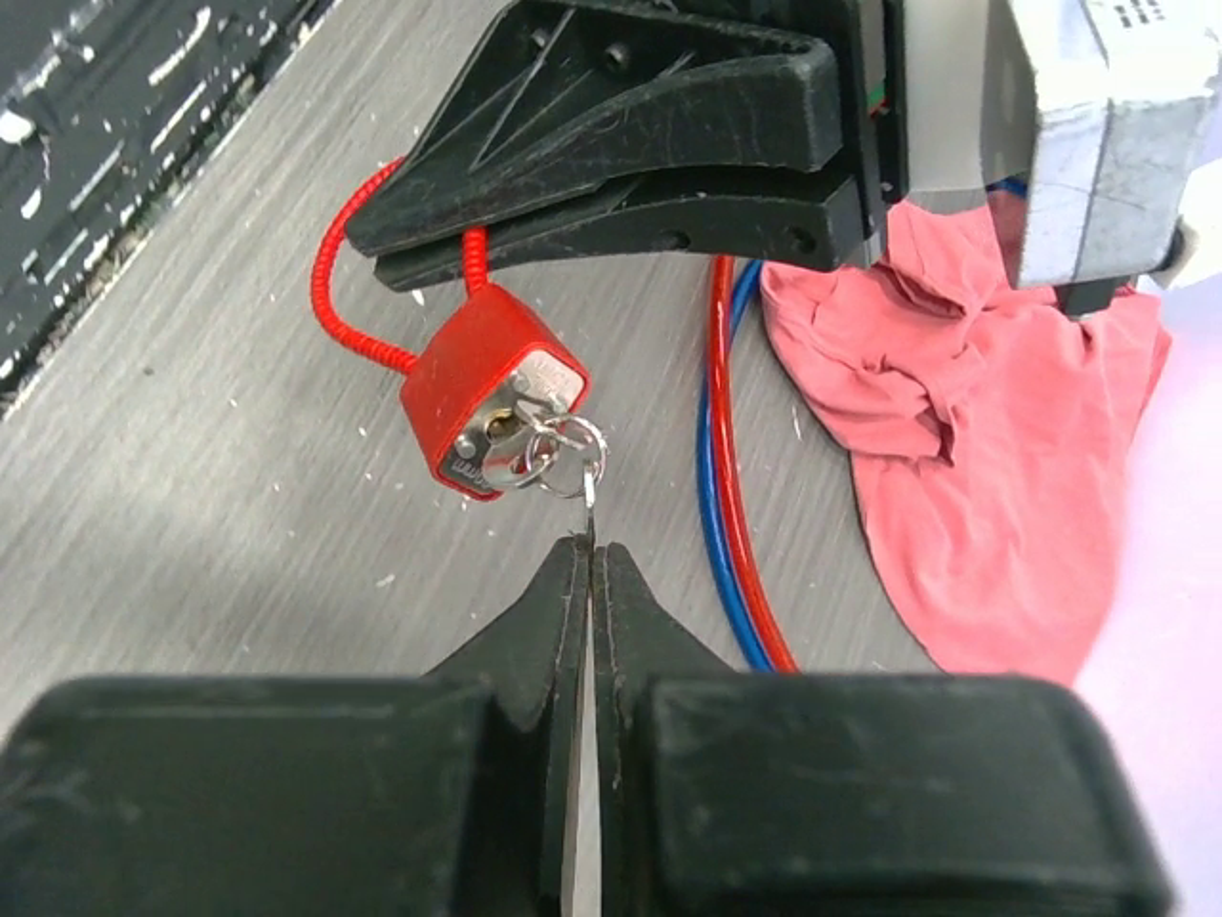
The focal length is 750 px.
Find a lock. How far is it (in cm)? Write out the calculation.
Location: (493, 373)
Opposite edges: (433, 476), (547, 328)
Size in pixels = √((547 − 433)² + (476 − 328)²) = 187 px
Actual size ≈ 3.6 cm
Distance from the camera = focal length × actual size ÷ size in pixels = 750 × 3.6 ÷ 187 = 14.4 cm
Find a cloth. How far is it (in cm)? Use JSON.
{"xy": [986, 409], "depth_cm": 60.4}
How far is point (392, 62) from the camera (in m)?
0.406
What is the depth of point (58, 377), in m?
0.322
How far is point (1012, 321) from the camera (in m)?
0.590
